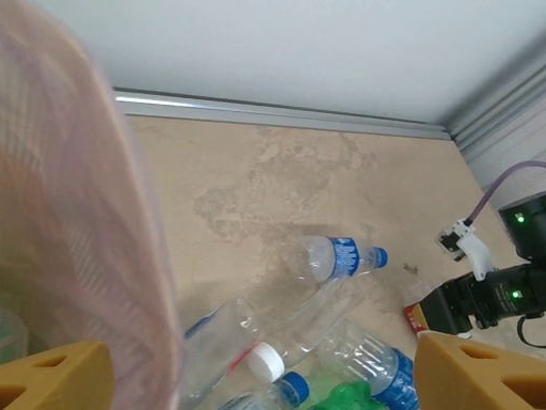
What's the camera-distance offset of the surface at [126, 316] beyond the surface at [470, 380], in cm?
Answer: 9.3
What's the as-the-crow-flies distance from the surface at [470, 380] to the surface at [452, 327], in cm?
Answer: 48.3
Which one is less deep in the scene, the surface at [367, 11] or the surface at [383, 68]?
Answer: surface at [367, 11]
please estimate depth for the surface at [137, 350]
Report lengths in cm.
Answer: 15.4
